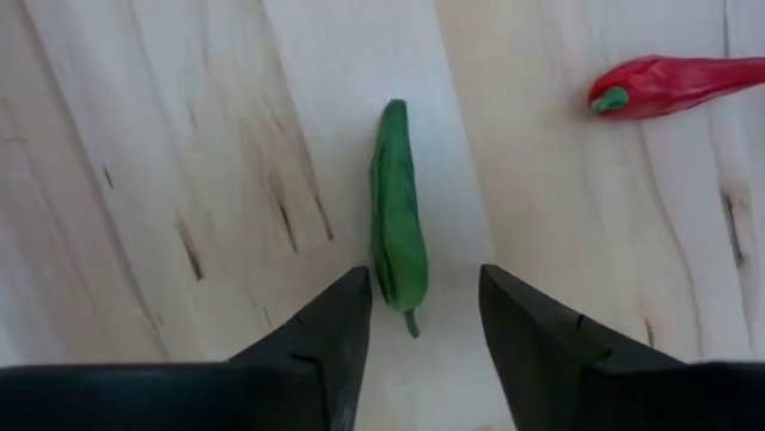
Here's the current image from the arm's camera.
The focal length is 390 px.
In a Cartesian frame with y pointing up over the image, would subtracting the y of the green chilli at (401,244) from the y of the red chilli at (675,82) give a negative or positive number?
Positive.
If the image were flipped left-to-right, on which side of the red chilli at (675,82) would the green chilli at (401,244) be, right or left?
Right.
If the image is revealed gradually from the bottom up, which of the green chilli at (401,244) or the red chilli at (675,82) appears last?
The red chilli.
